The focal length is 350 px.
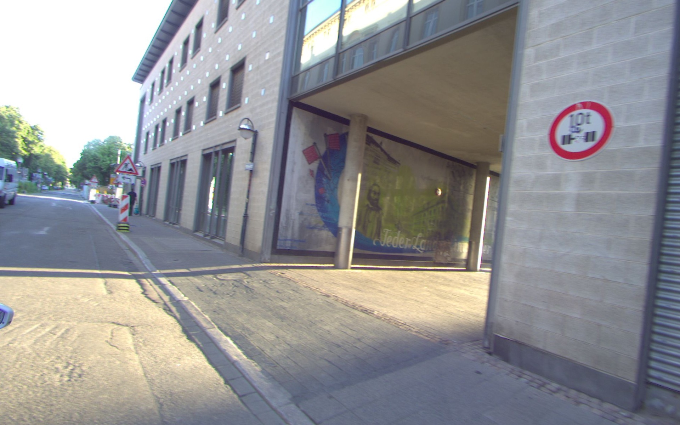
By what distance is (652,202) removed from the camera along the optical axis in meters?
3.06

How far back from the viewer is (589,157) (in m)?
3.42

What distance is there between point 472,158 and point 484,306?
25.6 ft

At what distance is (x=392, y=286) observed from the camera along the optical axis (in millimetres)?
8076

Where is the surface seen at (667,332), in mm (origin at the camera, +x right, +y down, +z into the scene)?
(2882, 934, 3090)

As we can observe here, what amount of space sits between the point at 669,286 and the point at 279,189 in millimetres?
7689

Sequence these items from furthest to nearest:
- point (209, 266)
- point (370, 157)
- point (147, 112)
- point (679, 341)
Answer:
point (147, 112), point (370, 157), point (209, 266), point (679, 341)

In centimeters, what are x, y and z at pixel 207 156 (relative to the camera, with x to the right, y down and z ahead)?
(-547, -256, 1424)

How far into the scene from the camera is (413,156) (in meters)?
12.3

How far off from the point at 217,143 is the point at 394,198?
6.68m

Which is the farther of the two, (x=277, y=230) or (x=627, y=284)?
(x=277, y=230)

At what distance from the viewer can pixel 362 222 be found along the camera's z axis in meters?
11.0

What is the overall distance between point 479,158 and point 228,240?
377 inches

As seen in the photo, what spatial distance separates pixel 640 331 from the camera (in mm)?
3038

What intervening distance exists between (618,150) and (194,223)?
1399 cm

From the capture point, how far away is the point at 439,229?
44.1ft

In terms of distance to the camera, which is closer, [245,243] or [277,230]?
[277,230]

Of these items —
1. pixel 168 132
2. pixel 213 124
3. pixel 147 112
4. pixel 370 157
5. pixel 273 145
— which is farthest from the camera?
pixel 147 112

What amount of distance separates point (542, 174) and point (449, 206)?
33.4ft

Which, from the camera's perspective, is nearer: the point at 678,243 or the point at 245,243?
the point at 678,243

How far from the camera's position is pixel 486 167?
13849 mm

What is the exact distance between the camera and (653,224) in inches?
120

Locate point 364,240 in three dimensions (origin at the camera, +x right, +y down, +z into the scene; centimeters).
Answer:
(73, 56, 1114)
